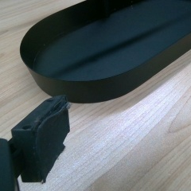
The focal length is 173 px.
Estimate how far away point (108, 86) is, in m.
0.155
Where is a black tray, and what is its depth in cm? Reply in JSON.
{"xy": [79, 84], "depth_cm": 14.8}
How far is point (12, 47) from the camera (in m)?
0.239
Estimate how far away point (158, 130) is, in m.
0.146
